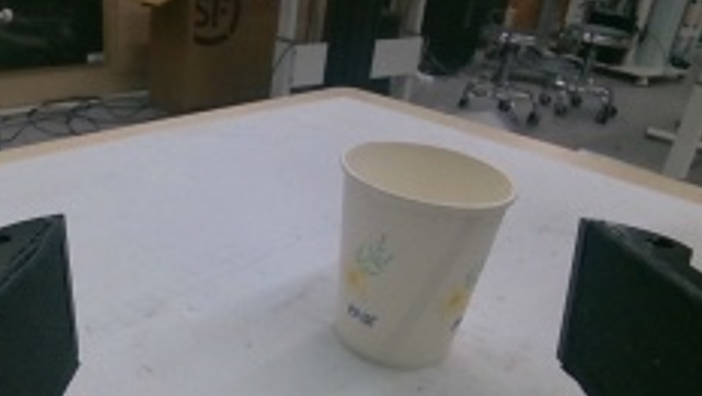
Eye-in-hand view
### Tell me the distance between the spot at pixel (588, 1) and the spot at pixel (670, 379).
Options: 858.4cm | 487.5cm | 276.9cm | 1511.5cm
487.5cm

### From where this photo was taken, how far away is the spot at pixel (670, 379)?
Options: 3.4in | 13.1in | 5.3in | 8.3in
3.4in

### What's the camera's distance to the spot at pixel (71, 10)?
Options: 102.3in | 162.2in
102.3in

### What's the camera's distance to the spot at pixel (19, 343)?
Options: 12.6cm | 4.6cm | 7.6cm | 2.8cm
7.6cm

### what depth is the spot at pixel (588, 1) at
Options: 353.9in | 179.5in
179.5in

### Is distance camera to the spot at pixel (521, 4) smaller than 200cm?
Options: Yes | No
No

